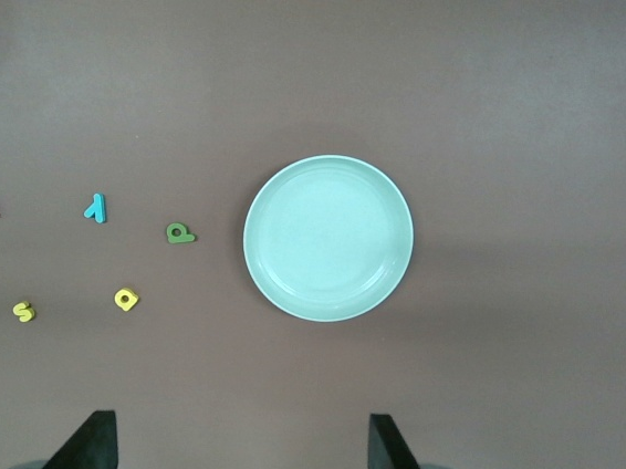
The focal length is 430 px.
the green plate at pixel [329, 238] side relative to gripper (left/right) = Right
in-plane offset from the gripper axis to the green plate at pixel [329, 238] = Right: 8 centimetres and up: 5 centimetres
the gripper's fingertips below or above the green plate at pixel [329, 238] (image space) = Below
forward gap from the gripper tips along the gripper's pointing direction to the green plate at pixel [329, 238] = 36 centimetres
